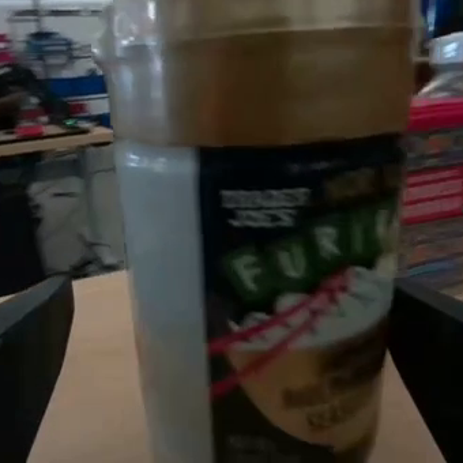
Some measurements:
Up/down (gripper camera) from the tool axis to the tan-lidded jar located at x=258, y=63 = up
